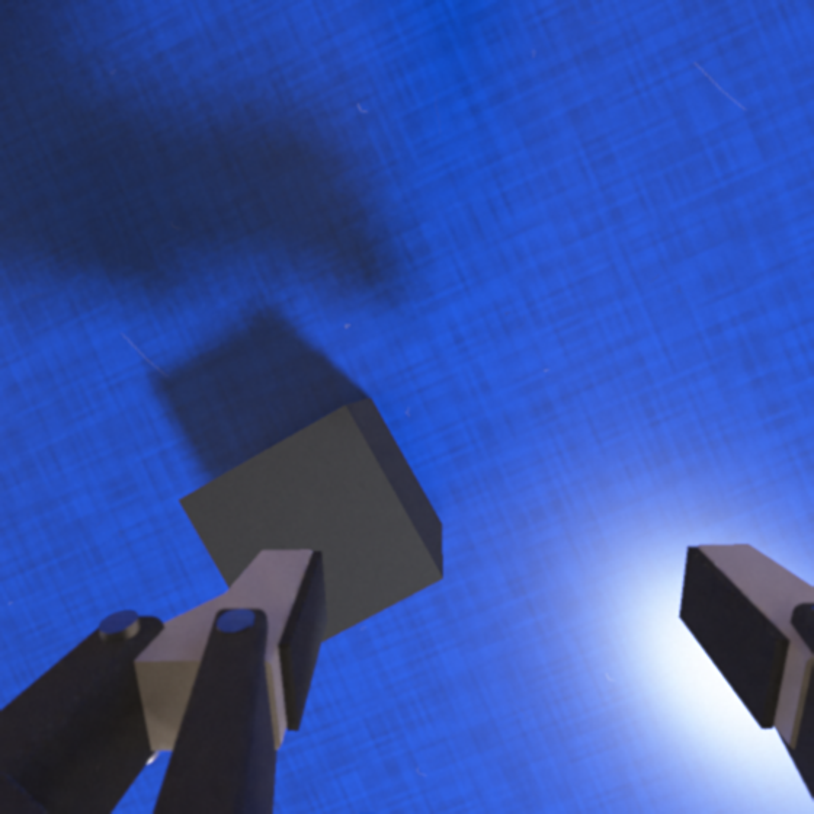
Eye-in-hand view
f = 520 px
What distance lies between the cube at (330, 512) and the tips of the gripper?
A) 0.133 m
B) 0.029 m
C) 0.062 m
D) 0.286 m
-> C)
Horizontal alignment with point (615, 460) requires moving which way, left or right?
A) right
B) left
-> A)
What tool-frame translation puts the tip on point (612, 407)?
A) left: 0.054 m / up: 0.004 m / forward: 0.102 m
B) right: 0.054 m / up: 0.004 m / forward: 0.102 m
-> B)
